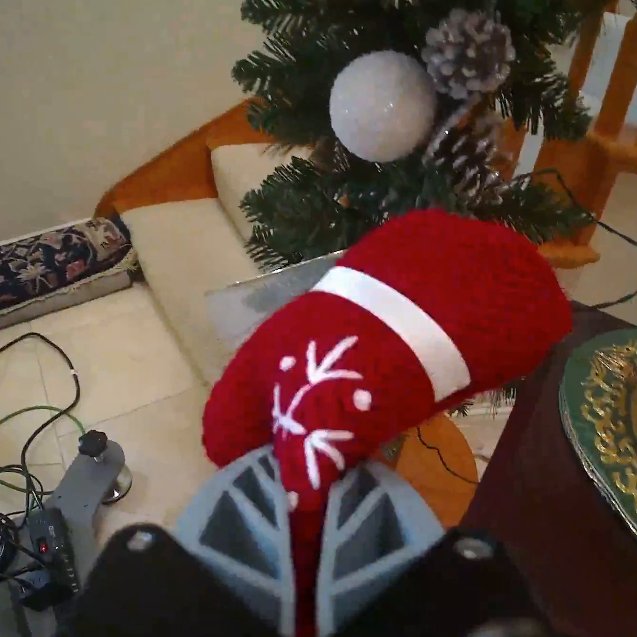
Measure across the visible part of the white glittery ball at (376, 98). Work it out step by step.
Actual span ≈ 6.6 cm
Edges: (347, 65), (417, 146)
Apparent span = √((417 - 347)² + (146 - 65)²) = 107 px
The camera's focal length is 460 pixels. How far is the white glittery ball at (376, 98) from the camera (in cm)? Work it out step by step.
Depth = focal length × actual span / apparent span = 460 × 6.6 / 107 = 28.4 cm
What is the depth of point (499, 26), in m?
0.219
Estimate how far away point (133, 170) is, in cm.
163.5
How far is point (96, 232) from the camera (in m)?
1.501
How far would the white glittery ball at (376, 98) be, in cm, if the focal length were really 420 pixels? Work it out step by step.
Depth = focal length × actual span / apparent span = 420 × 6.6 / 107 = 25.9 cm
